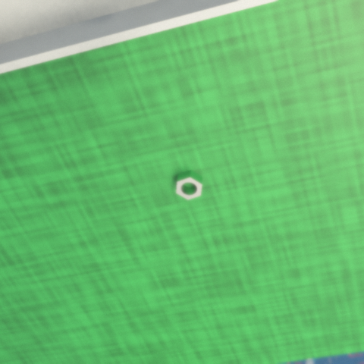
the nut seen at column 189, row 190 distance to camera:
40.0 centimeters.
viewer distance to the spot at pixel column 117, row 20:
31.9 centimeters.
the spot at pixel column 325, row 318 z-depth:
47.3 centimeters.
